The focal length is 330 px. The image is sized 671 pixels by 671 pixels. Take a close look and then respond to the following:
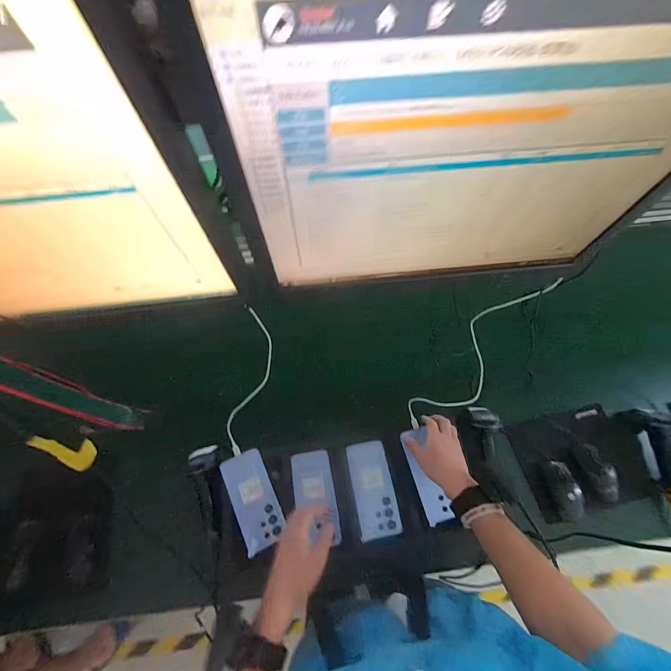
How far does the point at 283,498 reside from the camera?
634 mm

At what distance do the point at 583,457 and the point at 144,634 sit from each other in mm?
1471

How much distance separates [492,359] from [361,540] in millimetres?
458

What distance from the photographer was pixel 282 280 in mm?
357

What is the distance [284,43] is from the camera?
0.17 m

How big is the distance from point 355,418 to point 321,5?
2.072 ft

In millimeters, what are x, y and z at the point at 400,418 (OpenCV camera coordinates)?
(136, 172, 686)

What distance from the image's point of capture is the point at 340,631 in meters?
0.50

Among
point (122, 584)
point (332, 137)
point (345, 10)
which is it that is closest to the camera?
point (345, 10)

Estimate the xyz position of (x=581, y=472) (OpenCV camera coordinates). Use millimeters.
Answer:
(524, 292, 701)

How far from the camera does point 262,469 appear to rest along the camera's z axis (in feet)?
2.11

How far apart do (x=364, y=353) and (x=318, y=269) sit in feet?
1.28

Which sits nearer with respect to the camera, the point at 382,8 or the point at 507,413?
the point at 382,8

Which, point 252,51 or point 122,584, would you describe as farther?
point 122,584

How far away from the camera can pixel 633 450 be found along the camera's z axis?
2.304ft

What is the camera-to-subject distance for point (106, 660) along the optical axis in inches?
40.79

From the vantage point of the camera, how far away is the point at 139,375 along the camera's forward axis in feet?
2.44

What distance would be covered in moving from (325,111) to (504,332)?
0.66 meters

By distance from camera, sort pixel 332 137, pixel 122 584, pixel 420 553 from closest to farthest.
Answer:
pixel 332 137, pixel 420 553, pixel 122 584

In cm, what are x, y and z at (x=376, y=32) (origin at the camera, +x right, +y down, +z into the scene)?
(2.0, -15.1, 16.4)

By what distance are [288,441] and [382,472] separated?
7.78 inches

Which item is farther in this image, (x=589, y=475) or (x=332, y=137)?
(x=589, y=475)

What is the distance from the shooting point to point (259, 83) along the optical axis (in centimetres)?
18.0
